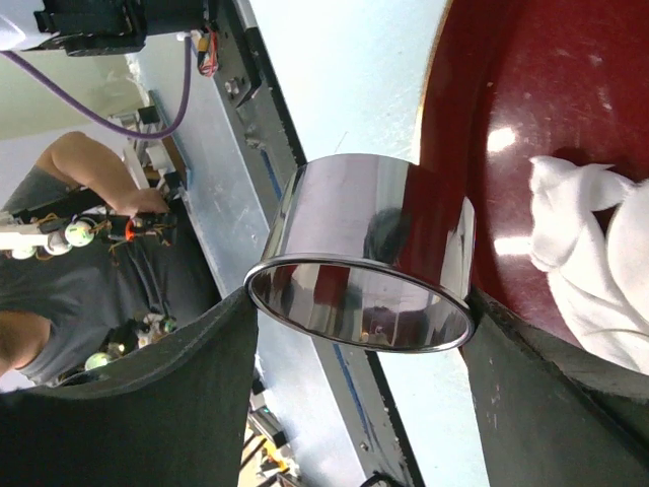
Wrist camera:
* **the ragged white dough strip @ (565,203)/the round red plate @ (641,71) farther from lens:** The ragged white dough strip.
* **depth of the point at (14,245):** 0.84 m.
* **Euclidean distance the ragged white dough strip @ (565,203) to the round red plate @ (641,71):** 0.05 m.
